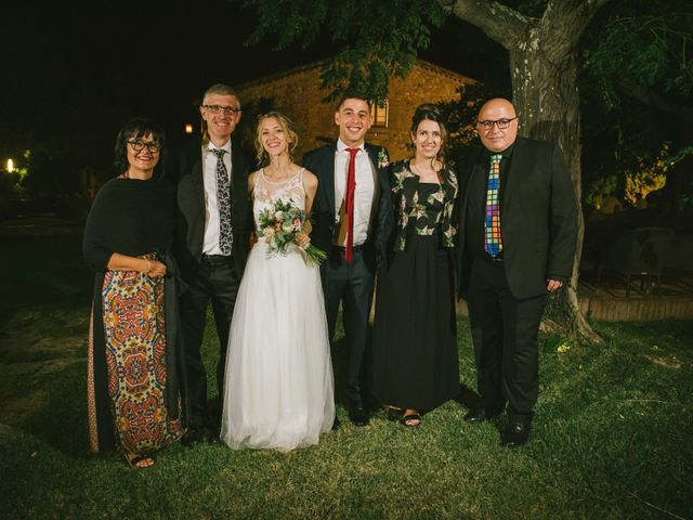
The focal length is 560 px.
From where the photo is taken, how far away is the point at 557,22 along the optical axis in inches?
241

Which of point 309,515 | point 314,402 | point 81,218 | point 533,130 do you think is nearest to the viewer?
point 309,515

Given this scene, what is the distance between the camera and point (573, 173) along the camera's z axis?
6.68 meters

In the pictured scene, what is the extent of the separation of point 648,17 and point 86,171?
121ft

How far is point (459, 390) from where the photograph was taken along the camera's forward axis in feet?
15.8

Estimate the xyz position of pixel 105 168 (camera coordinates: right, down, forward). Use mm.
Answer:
(-16014, -6082, 37281)

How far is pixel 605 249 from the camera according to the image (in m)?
8.83

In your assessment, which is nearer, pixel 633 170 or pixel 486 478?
pixel 486 478

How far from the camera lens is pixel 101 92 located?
33844 millimetres

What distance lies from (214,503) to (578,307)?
496 centimetres

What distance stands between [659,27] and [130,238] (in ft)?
23.1

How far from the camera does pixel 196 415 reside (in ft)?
14.4

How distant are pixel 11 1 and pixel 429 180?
3602 cm

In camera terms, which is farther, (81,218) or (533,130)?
(81,218)

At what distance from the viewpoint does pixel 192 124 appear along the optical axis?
117 feet

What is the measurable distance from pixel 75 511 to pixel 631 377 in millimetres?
4987

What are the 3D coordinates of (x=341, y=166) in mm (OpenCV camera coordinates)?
(-40, -768, 4598)

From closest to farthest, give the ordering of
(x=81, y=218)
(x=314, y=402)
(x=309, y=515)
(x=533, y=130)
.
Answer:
(x=309, y=515) → (x=314, y=402) → (x=533, y=130) → (x=81, y=218)

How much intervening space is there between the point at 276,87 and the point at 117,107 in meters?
13.8

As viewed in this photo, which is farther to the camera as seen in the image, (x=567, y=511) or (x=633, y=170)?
(x=633, y=170)

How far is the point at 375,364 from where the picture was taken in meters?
4.68

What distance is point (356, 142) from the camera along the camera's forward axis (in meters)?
4.50

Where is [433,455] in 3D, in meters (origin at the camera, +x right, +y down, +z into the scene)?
(0.63, 1.42, 4.07)
